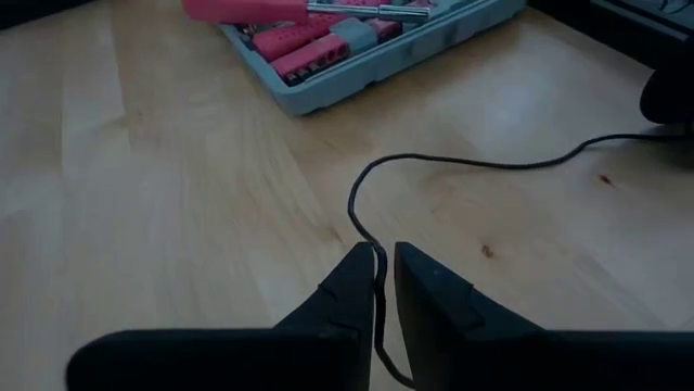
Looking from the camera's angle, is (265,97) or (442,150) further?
(265,97)

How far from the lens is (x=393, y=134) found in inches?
8.01

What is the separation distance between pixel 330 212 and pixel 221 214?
5.7 cm

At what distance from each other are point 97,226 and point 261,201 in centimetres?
9.1

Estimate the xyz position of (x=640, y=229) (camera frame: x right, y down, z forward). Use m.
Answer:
(0.127, 0.014, 0.152)

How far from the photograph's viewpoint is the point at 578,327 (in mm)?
132

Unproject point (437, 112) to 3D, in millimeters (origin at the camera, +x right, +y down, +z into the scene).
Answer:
(53, -51, 210)

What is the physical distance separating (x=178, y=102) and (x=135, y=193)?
80 millimetres

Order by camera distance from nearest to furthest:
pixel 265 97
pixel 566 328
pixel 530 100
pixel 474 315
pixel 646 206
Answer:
pixel 474 315
pixel 566 328
pixel 646 206
pixel 530 100
pixel 265 97

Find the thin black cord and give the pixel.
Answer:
[351, 204]

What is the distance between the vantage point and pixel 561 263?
5.81 inches

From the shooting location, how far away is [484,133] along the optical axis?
0.643ft

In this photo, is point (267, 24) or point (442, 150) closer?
point (442, 150)

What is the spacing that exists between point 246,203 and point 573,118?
0.185 m

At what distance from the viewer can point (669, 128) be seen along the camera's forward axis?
0.183m

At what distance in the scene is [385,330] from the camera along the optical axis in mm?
140

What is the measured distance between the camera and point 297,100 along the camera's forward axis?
7.90 inches

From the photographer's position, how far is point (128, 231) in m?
0.183
